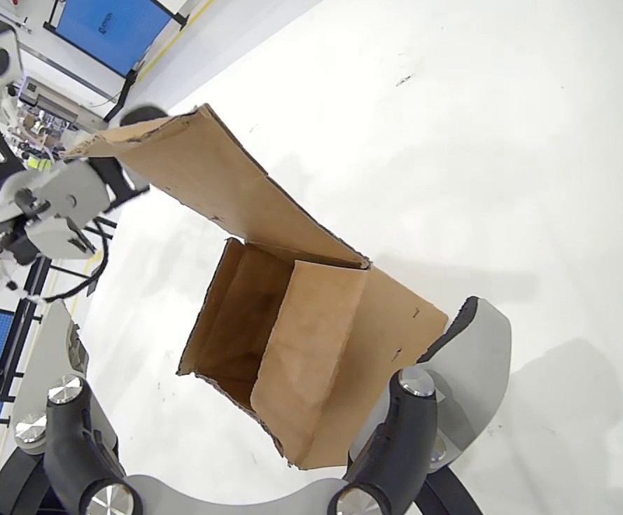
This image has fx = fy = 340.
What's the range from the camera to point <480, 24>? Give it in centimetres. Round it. 23 centimetres, roughly.
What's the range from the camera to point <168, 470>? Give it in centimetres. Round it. 28 centimetres, roughly.
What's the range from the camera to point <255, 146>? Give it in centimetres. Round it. 36 centimetres, roughly.
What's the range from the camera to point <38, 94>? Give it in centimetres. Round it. 337 centimetres, roughly.
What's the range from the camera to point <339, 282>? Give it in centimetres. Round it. 13 centimetres, roughly.
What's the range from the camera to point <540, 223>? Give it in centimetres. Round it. 17 centimetres, roughly.
